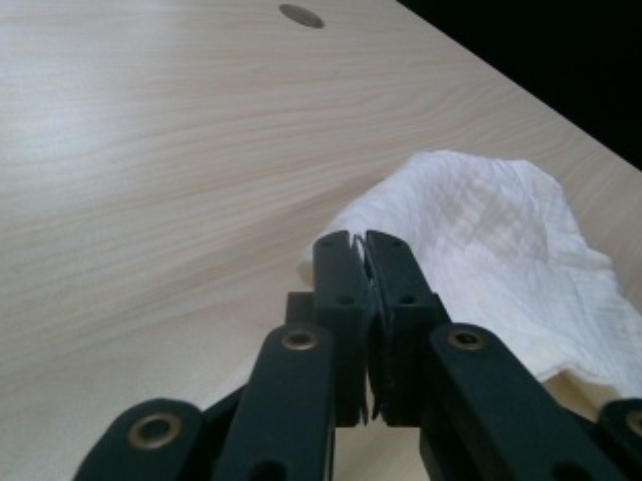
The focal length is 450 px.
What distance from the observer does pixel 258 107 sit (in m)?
0.30

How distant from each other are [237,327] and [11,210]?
0.338 ft

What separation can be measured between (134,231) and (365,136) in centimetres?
18.9

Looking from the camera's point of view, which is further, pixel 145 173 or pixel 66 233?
pixel 145 173

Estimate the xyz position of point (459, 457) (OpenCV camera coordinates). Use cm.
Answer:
(2.0, 3.2, 6.6)

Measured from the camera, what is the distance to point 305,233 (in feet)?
0.76

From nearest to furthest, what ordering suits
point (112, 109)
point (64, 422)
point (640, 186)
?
point (64, 422)
point (112, 109)
point (640, 186)

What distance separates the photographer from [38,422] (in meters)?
0.13

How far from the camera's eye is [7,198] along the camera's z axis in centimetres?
18.1

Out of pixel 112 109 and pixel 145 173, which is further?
pixel 112 109

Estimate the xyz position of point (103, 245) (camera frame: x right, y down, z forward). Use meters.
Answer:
(-0.089, 0.002, 0.182)

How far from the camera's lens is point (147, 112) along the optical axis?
0.831 ft

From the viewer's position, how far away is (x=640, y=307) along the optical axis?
30.3cm

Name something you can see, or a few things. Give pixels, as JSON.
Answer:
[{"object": "cloth", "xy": [505, 266]}]

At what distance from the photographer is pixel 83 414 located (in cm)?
13.8

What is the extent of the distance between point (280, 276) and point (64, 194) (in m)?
0.10

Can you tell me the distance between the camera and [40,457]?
0.13 metres

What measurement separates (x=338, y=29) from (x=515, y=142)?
214mm
